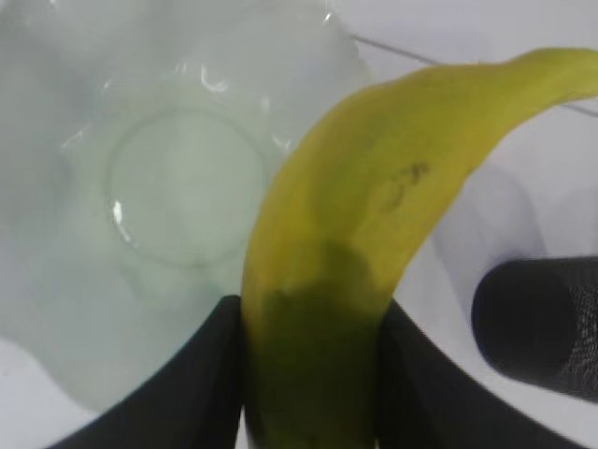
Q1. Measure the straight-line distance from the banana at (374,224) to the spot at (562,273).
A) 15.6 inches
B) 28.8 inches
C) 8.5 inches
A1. C

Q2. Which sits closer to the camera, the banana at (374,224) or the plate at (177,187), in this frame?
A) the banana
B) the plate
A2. A

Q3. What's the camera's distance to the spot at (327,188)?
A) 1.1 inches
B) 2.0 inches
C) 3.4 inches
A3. C

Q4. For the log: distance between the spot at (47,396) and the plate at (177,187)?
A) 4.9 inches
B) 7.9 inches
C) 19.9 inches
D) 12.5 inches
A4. A

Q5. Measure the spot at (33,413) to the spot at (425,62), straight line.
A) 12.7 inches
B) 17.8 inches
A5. A

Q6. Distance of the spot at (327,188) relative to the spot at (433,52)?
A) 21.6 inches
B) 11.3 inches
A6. B

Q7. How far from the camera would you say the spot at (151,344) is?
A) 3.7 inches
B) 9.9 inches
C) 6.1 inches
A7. B

